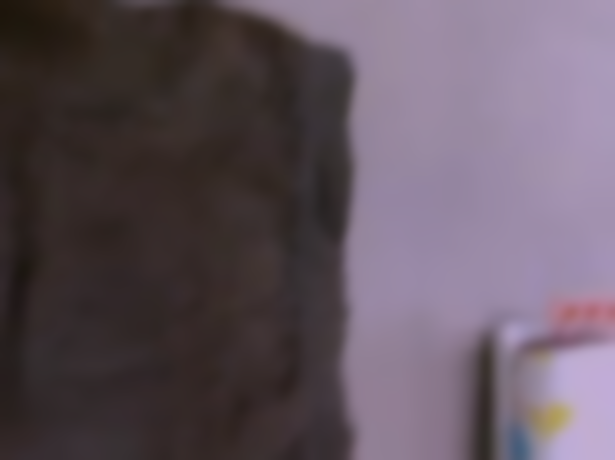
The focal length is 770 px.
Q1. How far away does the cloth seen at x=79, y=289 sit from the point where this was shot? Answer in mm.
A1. 195

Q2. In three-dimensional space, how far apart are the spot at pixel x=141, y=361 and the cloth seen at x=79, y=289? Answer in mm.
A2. 26

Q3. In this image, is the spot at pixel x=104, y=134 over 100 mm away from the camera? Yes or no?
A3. Yes.

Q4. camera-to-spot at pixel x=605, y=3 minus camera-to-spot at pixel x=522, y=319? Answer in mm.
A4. 104

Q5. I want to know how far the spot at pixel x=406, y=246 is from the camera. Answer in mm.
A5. 288

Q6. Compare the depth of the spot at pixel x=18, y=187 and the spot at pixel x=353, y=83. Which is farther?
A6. spot at pixel x=353, y=83

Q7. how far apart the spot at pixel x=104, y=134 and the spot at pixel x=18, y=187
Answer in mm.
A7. 29

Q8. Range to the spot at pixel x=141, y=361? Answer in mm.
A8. 204

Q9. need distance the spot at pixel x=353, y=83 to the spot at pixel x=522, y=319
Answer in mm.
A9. 138

